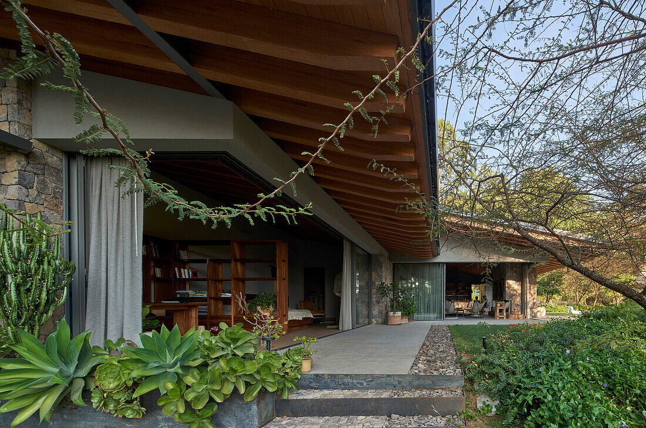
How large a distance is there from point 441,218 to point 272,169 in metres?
1.97

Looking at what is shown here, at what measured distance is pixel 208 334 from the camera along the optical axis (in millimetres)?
3529

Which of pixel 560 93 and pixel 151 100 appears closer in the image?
pixel 560 93

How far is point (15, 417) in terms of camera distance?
2.99 metres

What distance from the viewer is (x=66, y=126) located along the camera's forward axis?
3.44 m

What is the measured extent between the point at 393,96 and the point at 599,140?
1.92m

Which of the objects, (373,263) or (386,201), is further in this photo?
(373,263)

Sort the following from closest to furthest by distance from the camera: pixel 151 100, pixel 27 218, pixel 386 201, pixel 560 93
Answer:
1. pixel 27 218
2. pixel 560 93
3. pixel 151 100
4. pixel 386 201

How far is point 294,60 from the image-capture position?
2.32 m

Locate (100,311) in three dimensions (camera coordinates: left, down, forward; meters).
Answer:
(1.86, 0.81, 3.64)

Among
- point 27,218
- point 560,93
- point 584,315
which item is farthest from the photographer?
point 584,315

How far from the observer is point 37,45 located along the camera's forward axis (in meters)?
3.19

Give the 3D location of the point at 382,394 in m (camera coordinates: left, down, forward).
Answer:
(-0.55, 1.67, 4.05)

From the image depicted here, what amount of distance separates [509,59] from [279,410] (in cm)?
328

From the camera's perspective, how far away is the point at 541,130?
3268 millimetres

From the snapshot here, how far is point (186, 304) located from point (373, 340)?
3.24 meters

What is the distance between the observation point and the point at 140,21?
216cm

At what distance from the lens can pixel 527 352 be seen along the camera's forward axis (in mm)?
4145

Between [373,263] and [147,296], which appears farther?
[373,263]

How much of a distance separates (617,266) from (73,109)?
713 centimetres

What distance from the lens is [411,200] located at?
5.31 metres

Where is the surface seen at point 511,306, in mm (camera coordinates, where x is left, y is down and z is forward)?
(-6164, 3000, 14266)

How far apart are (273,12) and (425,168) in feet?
6.72
